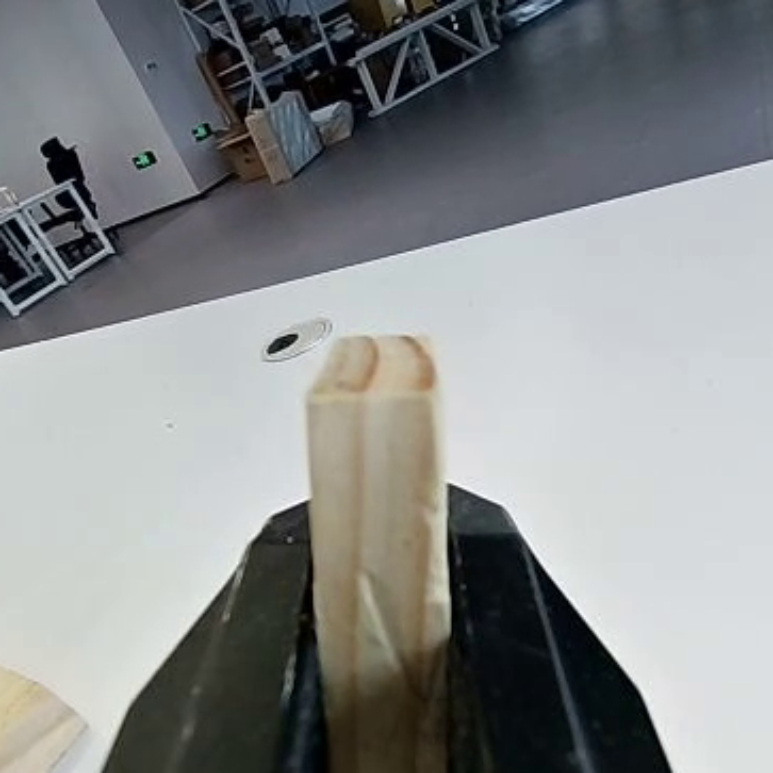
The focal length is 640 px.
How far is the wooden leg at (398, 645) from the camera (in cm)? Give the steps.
Actual span ≈ 1.2 cm
Endpoints: (321, 647), (446, 644)
Span in the image = √((446 - 321)² + (647 - 644)²) = 125 px
Depth = focal length × actual span / span in the image = 640 × 1.2 / 125 = 6.1 cm
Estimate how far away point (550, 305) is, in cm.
39.1
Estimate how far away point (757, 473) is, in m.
0.24
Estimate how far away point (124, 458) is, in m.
0.46
